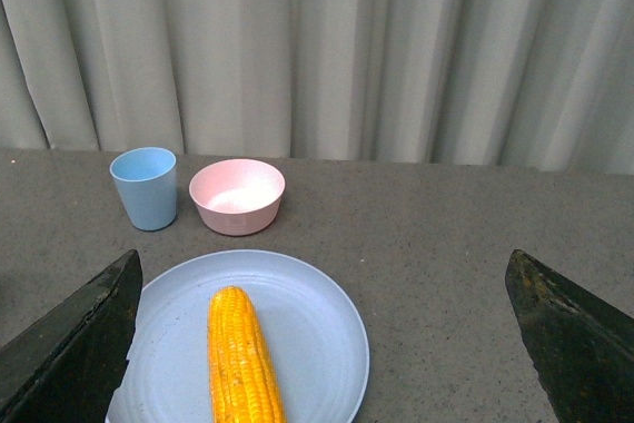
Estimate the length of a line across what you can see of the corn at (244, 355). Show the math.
Physical span: about 4.6 cm
Opposite edges: (209, 359), (268, 353)
Span in the image = sqrt((268 - 209)^2 + (359 - 353)^2) = 59 px
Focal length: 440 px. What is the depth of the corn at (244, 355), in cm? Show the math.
Distance from the camera = focal length * physical span / span in the image = 440 * 4.6 / 59 = 34.3 cm
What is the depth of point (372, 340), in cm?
41.3
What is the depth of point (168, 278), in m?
0.44
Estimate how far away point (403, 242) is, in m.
0.53
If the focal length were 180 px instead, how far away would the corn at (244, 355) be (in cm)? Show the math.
Distance from the camera = focal length * physical span / span in the image = 180 * 4.6 / 59 = 14.0 cm
